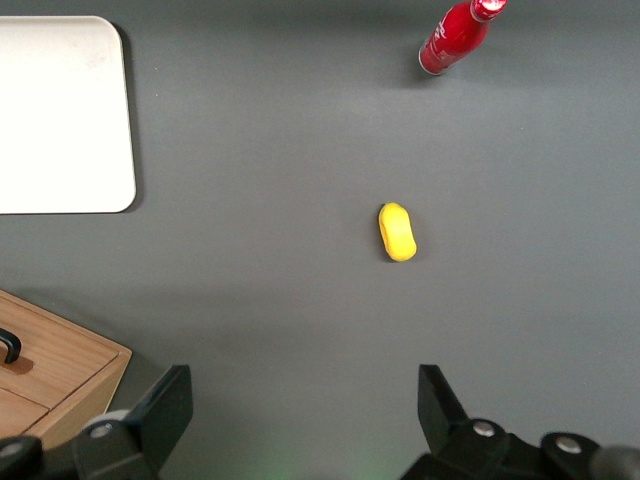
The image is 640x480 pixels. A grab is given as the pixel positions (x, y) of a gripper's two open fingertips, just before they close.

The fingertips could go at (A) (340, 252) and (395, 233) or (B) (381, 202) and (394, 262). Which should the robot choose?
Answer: B

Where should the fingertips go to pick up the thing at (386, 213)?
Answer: [[374, 236], [414, 226]]

